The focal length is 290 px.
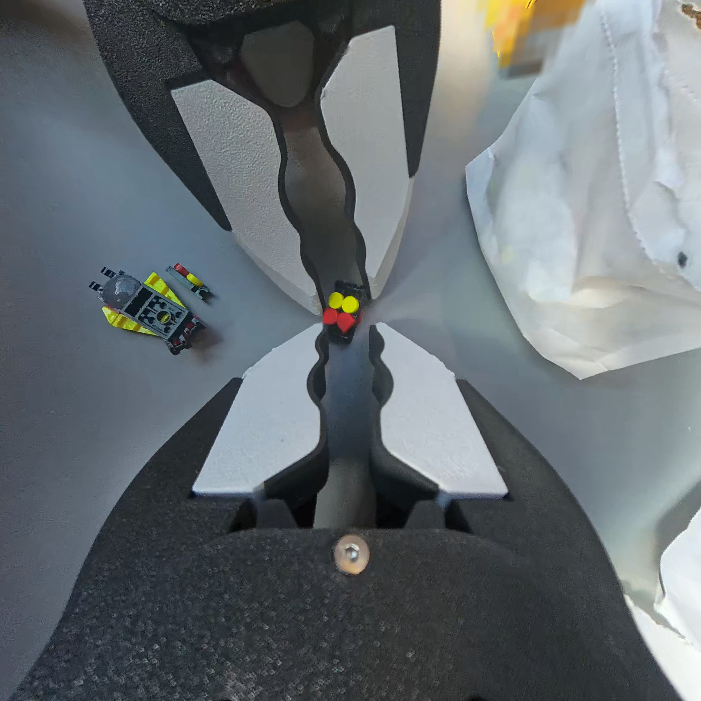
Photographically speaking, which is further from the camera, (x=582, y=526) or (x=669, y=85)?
(x=669, y=85)

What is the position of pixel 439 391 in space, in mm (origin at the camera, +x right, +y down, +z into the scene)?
(27, 13, 90)

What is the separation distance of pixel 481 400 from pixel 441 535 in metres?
0.045

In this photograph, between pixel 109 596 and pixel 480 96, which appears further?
pixel 480 96

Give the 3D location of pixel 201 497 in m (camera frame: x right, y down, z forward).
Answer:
(-0.031, 0.031, 0.061)

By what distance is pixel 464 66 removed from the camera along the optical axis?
0.612 feet

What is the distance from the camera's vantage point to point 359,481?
14.0 centimetres

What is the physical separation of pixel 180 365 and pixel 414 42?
15.3 centimetres

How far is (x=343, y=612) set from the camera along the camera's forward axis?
0.141ft

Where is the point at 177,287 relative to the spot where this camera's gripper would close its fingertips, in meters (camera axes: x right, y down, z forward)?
(-0.088, -0.022, 0.007)

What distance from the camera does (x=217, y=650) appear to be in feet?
0.130

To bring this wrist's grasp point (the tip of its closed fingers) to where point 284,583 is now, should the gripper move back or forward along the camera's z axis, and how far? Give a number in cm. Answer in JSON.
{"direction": "back", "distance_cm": 9.8}

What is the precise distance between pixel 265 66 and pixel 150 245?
0.101 meters

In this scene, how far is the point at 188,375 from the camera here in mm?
143

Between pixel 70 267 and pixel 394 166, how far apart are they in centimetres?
16.4

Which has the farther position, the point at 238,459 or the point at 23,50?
the point at 23,50

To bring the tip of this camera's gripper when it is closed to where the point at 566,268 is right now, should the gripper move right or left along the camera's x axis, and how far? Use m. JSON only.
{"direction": "right", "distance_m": 0.087}

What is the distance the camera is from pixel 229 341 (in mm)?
147

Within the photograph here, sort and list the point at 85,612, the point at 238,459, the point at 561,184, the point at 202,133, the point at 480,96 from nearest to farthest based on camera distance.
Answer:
1. the point at 85,612
2. the point at 238,459
3. the point at 202,133
4. the point at 561,184
5. the point at 480,96

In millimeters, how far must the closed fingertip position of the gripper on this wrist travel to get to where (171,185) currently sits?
126

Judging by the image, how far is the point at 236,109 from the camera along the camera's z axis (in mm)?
90

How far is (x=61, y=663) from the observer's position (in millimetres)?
41

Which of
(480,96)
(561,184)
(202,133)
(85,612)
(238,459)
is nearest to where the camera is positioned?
(85,612)

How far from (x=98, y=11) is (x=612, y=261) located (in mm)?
161

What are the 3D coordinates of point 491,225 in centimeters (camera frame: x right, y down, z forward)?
(7.4, -6.6, 15.4)

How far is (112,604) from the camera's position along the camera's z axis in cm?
4.7

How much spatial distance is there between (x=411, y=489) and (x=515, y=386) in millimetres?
112
